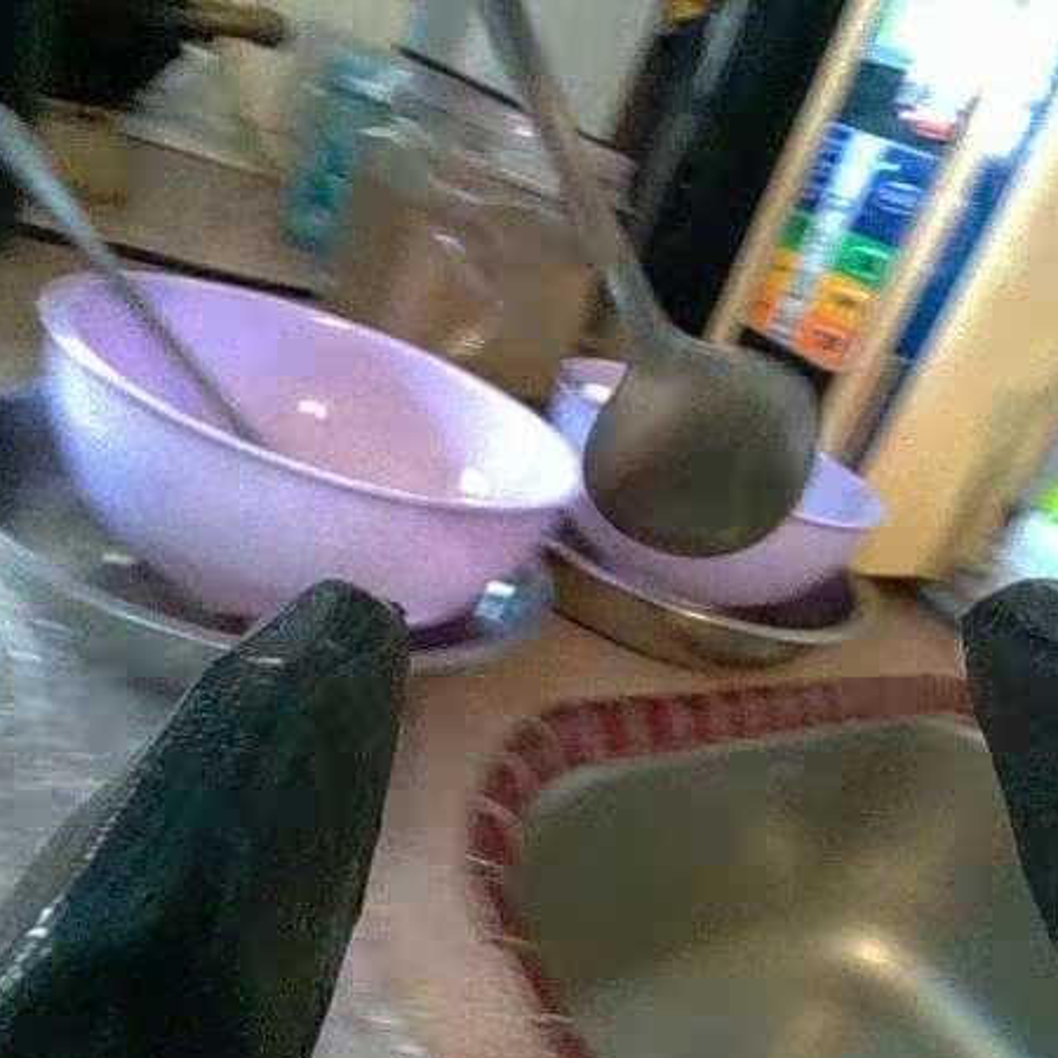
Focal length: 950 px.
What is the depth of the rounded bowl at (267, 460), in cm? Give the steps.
Physical size ≈ 12.3 cm
Opposite edges: (46, 380), (530, 555)
Apparent size = √((530 - 46)² + (555 - 380)²) = 515 px
Distance = focal length × physical size / apparent size = 950 × 12.3 / 515 = 22.7 cm
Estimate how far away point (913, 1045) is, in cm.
43.2
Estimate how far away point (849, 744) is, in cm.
38.6
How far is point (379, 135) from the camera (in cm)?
46.2
